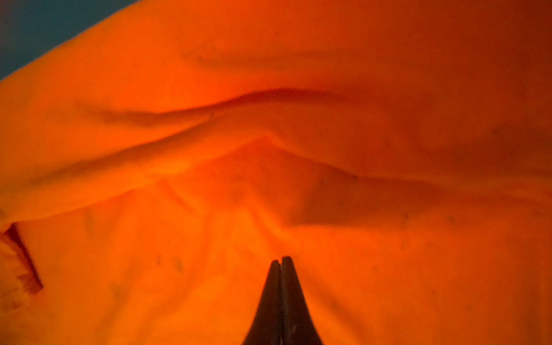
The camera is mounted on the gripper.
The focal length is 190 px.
### Estimate depth: pixel x=408, y=266.
4.1 inches

### How far off is pixel x=296, y=68 from whoever took this picture?
3.8 inches

### I'd like to know the distance between pixel x=251, y=147 and pixel x=408, y=266.
4.1 inches

### Nearer to camera: pixel x=53, y=46, or pixel x=394, y=212?
Pixel x=394, y=212

### Compare the depth of pixel x=232, y=300 and pixel x=488, y=230; which is closer to the camera?
Pixel x=488, y=230

### Camera-to-pixel x=251, y=147 range?
4.4 inches

### Taking depth into account, what's the distance between pixel x=53, y=46 and pixel x=232, y=300?
7.6 inches

